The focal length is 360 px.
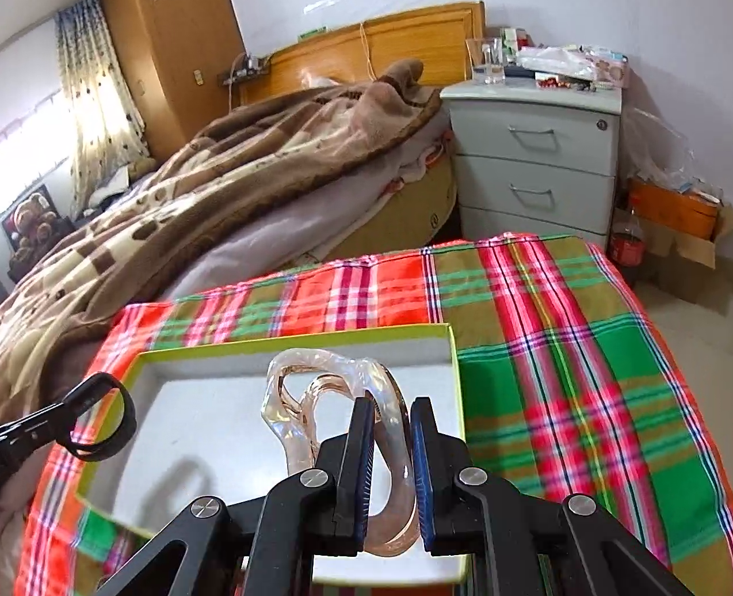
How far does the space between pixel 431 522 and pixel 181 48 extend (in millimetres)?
2217

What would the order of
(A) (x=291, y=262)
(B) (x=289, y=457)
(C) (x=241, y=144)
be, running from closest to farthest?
1. (B) (x=289, y=457)
2. (A) (x=291, y=262)
3. (C) (x=241, y=144)

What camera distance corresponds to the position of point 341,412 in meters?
0.224

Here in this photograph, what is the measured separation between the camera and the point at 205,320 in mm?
342

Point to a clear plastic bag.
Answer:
(334, 394)

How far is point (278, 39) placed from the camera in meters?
1.473

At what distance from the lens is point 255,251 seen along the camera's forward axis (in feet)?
1.822

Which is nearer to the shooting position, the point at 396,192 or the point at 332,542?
the point at 332,542

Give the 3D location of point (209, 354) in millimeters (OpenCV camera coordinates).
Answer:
(-129, 44, 267)

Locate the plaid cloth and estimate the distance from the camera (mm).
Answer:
[564, 371], 203 mm

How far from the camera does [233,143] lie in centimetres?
112.7

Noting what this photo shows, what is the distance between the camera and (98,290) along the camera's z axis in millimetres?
487

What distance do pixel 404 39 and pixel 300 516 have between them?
53.65 inches

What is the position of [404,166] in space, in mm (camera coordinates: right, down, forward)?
(81, -294, 752)

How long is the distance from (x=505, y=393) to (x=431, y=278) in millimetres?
127

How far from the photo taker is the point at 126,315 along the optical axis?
38.6 cm

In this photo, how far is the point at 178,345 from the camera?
32.3 cm

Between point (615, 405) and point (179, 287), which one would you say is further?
point (179, 287)

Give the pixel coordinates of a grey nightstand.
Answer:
(535, 152)

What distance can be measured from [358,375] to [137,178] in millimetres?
2479
